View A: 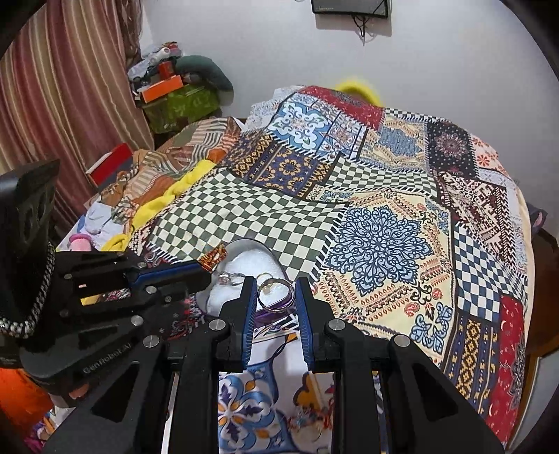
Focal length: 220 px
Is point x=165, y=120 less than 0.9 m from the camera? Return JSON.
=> {"answer": false}
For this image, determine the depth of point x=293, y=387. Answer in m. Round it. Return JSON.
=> {"answer_m": 0.13}
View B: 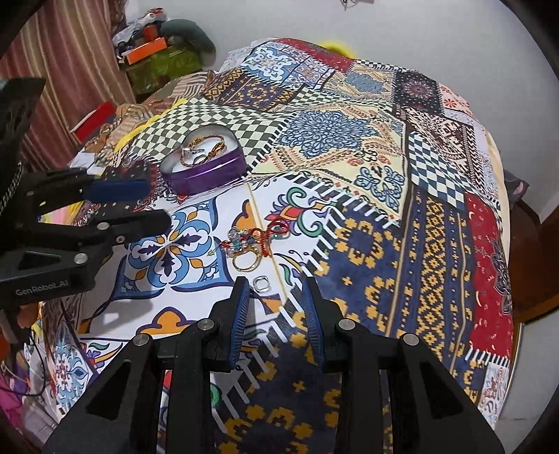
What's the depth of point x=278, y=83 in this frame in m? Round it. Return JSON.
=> {"answer_m": 0.40}
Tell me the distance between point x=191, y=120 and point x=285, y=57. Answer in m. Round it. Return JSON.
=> {"answer_m": 0.32}
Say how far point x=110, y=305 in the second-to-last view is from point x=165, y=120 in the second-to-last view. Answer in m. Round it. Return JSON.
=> {"answer_m": 1.59}
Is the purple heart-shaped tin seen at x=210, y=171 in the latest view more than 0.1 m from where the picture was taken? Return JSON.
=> {"answer": true}
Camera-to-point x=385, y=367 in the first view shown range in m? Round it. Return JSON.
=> {"answer_m": 0.06}
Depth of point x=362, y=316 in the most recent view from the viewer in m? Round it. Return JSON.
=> {"answer_m": 0.12}
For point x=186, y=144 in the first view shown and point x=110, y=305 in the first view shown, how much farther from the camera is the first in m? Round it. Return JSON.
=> {"answer_m": 0.81}
